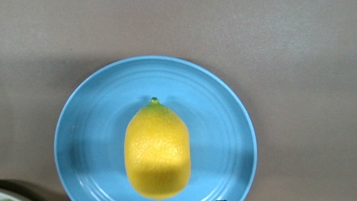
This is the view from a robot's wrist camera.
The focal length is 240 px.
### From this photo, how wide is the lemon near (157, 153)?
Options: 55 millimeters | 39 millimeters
55 millimeters

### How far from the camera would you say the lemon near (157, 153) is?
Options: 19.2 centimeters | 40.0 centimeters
19.2 centimeters

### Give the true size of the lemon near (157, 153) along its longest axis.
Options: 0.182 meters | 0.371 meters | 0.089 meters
0.089 meters

